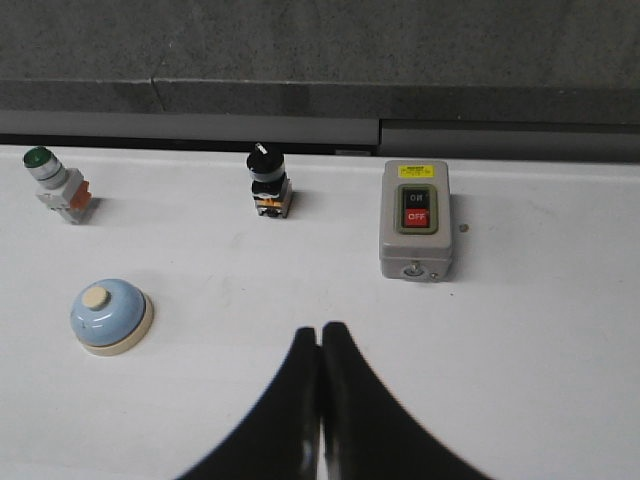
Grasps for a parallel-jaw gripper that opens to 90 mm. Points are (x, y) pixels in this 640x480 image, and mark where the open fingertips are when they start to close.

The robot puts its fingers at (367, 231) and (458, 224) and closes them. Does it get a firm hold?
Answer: Yes

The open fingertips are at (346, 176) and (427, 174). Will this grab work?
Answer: No

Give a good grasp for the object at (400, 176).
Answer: [[368, 221], [458, 224]]

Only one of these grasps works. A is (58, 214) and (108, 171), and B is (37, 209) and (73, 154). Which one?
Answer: B

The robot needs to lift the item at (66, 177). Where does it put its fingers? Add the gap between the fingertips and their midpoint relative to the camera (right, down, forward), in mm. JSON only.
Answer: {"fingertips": [[29, 193], [79, 166]], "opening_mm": 50, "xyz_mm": [-250, -46, 474]}

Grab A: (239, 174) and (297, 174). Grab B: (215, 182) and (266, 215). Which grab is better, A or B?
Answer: A

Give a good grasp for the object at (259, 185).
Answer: [[238, 174], [297, 175]]

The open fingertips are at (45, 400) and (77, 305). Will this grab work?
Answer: No

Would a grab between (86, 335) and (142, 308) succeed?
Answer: No

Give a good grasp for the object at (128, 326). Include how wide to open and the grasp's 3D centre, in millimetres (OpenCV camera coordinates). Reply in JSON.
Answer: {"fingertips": [[69, 352], [155, 287]], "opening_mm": 82, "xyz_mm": [-170, 76, 417]}

